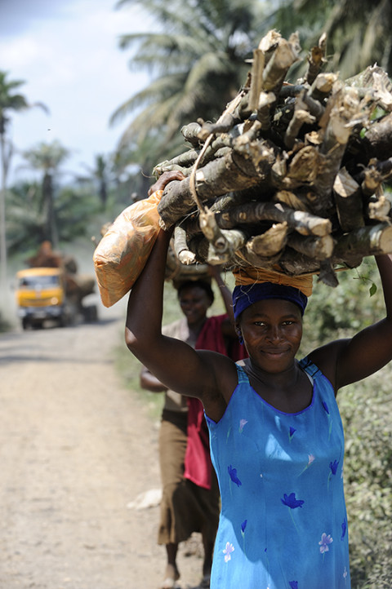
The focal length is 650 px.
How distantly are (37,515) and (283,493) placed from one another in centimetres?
403

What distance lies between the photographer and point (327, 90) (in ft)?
5.20

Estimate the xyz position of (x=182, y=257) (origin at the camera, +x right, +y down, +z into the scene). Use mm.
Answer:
(-39, -107, 1864)

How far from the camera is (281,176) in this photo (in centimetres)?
160

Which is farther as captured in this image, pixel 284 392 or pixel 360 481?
pixel 360 481

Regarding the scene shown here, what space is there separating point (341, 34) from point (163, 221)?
44.3ft

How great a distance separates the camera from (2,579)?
430 cm

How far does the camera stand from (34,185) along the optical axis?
129 ft

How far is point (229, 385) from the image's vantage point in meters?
2.08

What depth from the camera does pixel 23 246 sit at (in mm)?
40406

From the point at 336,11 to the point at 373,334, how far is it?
12.6 metres

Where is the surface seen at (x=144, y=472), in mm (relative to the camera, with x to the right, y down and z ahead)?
(-528, 1817, 6578)

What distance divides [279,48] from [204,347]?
2.63 meters

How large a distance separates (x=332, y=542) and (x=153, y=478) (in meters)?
4.57

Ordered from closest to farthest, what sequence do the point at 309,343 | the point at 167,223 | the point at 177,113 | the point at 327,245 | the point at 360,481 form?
the point at 327,245, the point at 167,223, the point at 360,481, the point at 309,343, the point at 177,113

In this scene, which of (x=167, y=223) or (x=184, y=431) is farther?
(x=184, y=431)

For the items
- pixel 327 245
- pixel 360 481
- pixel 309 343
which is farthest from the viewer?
pixel 309 343

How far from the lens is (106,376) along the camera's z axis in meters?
12.1

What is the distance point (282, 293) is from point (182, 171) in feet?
1.66

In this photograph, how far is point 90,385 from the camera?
11.1 meters

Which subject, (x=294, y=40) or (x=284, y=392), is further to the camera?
(x=284, y=392)

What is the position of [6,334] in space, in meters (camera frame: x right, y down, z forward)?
(-6.27, 1.34, 21.34)

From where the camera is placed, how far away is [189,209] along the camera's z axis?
1.91 m
